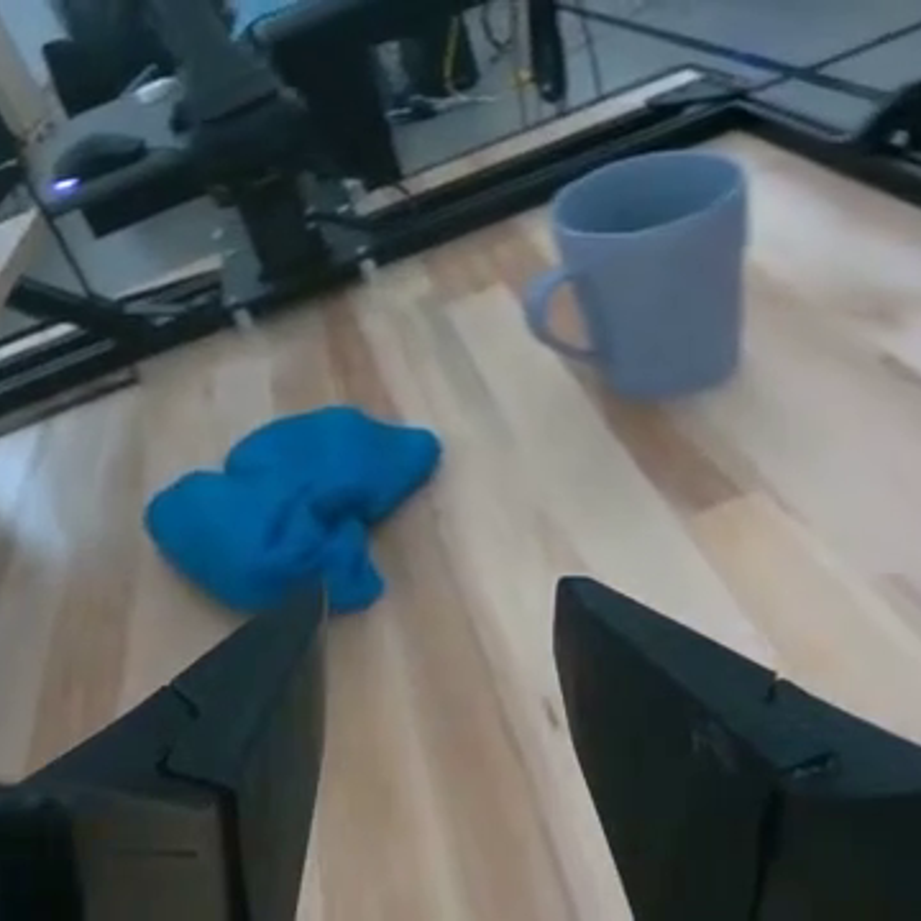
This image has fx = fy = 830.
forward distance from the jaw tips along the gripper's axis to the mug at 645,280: 11.2 inches
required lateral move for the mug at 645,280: right
